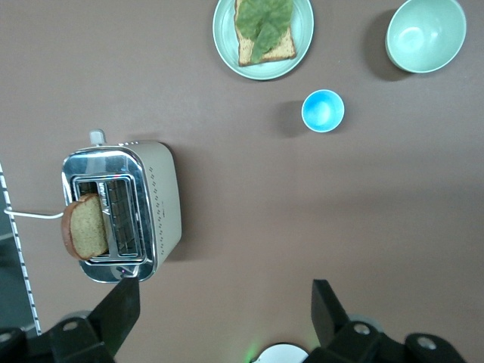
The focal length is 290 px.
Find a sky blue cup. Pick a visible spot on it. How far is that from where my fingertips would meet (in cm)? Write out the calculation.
Where the fingertips would meet: at (226, 295), depth ≈ 16.4 cm
Sky blue cup: at (323, 107), depth ≈ 59.4 cm
Ahead = object depth - fingertip depth = 59.4 - 16.4 = 43.0 cm
Right of the fingertips ≈ 17.0 cm
Down from the fingertips ≈ -21.9 cm
Distance = sqrt(ahead^2 + right^2 + down^2) = sqrt(43.0^2 + 17.0^2 + (-21.9)^2) = 51.2 cm
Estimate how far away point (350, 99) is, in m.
0.611
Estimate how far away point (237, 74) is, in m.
0.619
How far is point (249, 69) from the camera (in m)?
0.606
